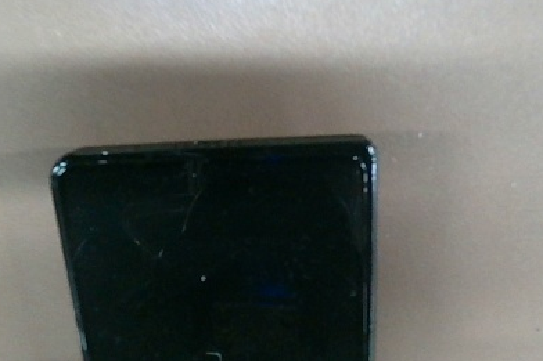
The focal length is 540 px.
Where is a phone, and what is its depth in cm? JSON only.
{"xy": [219, 257], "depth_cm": 11.9}
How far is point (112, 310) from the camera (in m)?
0.125
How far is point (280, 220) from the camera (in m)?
0.116
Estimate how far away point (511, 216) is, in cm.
14.2
